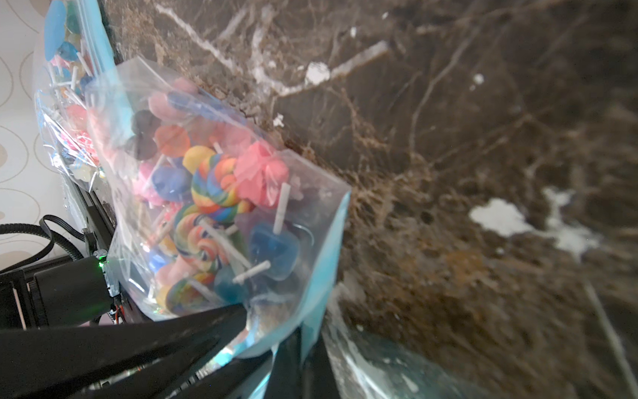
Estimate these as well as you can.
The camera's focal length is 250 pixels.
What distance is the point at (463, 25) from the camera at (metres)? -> 0.06 m, roughly.
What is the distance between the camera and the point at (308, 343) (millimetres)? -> Approximately 81 mm.
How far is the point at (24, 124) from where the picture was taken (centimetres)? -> The depth is 36 cm.
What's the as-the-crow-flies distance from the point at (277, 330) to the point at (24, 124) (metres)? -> I'd say 0.55 m.
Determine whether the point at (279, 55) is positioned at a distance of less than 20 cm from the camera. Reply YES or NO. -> YES
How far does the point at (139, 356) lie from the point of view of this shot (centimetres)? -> Close to 8 cm.
